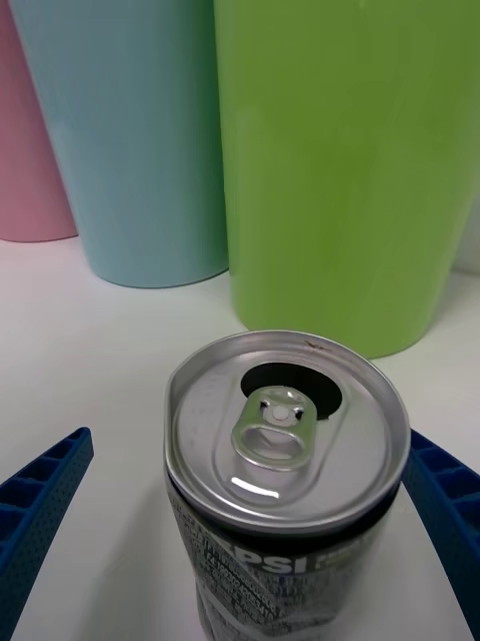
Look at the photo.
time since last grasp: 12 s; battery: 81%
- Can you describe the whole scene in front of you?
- An opened Pepsi can stands on a white surface between two blue gripper fingers. Behind it are three smooth, rounded containers in pink, light blue and green.
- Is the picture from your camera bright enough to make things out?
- Yes, it's bright enough.
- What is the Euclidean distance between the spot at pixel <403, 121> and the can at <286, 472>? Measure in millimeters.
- About 158 millimeters apart.
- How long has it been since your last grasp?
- It has been 12 seconds since my last grasp.
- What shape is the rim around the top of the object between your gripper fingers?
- The rim is round.
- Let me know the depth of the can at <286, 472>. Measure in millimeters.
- I'd estimate 73 millimeters.
